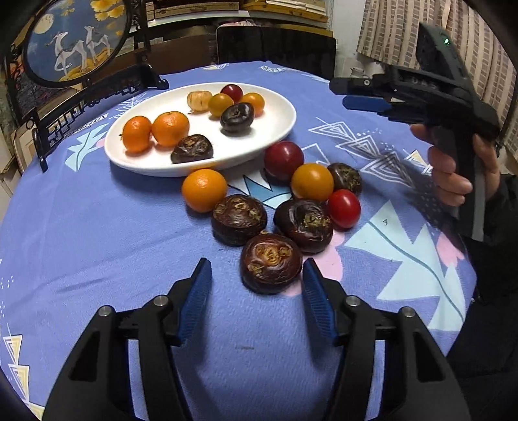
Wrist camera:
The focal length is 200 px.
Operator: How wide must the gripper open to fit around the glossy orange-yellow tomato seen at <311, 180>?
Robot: 4 centimeters.
